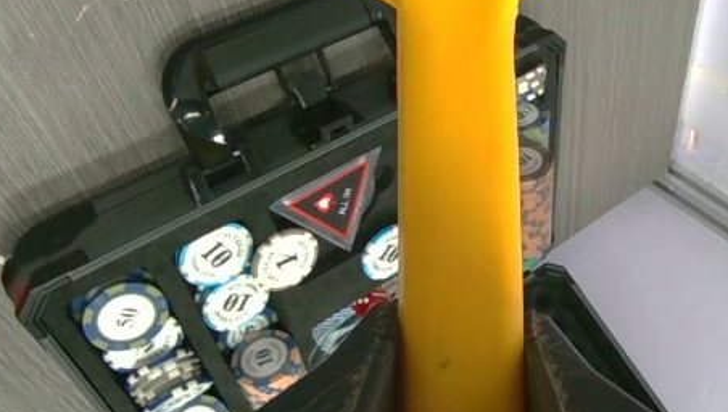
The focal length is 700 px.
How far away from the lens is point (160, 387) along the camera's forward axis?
1.332 feet

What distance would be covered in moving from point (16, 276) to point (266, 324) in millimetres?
142

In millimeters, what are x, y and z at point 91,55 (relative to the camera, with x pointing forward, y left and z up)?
(339, 121, 68)

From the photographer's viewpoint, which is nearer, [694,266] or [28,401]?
[28,401]

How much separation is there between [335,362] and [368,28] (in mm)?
295

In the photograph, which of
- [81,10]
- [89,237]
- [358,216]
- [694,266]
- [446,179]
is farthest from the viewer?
[694,266]

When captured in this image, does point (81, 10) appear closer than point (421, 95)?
No

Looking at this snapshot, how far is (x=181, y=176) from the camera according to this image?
35.6 cm

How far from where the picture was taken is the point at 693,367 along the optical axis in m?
0.59

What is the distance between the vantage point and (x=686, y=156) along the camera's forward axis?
719 mm

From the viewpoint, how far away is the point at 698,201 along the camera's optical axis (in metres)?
0.71

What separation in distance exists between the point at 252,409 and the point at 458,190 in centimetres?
5.4

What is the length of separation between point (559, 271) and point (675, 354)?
0.16 metres

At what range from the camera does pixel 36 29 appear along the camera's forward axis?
321 mm

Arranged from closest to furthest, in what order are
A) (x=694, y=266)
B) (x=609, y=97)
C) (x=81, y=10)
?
(x=81, y=10) < (x=609, y=97) < (x=694, y=266)

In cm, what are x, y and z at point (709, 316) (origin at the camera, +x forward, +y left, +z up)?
(62.9, -33.4, -10.7)

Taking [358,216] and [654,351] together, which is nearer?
[358,216]

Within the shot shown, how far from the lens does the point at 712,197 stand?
707 mm

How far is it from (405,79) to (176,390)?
32.5 cm

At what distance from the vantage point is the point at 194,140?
348 millimetres

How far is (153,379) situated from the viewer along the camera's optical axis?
400mm

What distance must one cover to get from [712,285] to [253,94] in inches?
19.80

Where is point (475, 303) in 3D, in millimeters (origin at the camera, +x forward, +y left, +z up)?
(117, -19, -17)
